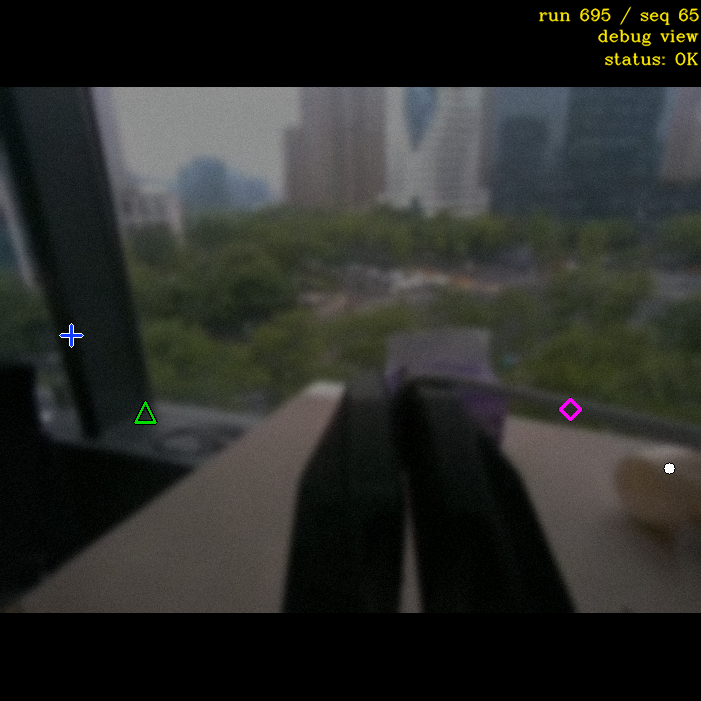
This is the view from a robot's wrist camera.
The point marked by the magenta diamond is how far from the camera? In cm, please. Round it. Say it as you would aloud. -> Nine centimetres.
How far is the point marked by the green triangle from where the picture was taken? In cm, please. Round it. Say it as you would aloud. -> Ninety-six centimetres.
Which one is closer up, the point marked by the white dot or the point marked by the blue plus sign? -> The point marked by the white dot.
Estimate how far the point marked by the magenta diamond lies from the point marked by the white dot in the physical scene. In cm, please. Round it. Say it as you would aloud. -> Twenty-nine centimetres.
